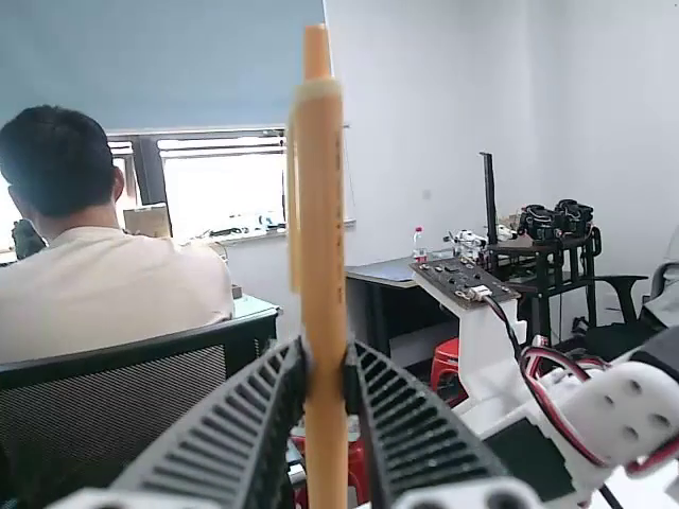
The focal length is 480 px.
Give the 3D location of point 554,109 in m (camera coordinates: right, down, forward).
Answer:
(1.318, -0.881, 2.967)

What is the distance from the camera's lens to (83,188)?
82.9 centimetres

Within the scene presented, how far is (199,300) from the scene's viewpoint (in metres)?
0.85

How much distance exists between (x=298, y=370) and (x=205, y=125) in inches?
97.44

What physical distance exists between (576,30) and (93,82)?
260.1cm

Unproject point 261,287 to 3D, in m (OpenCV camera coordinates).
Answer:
(-0.433, 0.194, 2.625)

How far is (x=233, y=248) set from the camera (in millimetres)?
2566

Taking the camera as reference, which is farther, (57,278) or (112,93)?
(112,93)

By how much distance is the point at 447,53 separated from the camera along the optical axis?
122.02 inches

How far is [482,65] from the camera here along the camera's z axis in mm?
3187

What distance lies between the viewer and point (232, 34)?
2407 mm

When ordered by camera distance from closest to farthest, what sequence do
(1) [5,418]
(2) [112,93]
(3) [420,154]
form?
(1) [5,418] < (2) [112,93] < (3) [420,154]

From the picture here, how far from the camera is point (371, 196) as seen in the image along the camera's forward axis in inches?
114.83

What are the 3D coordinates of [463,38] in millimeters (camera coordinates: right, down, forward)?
(797, -1390, 3128)

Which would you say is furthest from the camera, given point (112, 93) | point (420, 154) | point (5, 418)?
point (420, 154)

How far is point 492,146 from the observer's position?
3263mm

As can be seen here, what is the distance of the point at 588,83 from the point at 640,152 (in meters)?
0.51

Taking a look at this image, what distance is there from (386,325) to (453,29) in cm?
195.2

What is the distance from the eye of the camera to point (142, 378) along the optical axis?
709mm

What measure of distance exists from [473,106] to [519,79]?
325 mm

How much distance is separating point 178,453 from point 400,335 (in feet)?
8.81

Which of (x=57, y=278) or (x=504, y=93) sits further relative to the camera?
(x=504, y=93)
